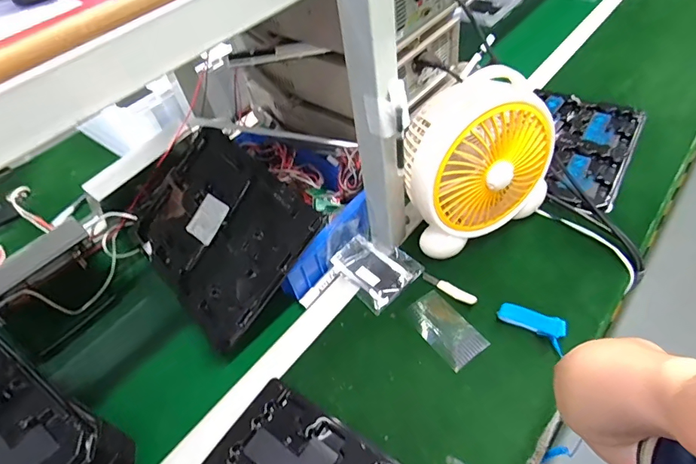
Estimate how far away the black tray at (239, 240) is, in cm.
62.4
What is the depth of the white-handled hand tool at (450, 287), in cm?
61.8
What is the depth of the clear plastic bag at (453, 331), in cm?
58.9
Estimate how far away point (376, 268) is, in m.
0.604
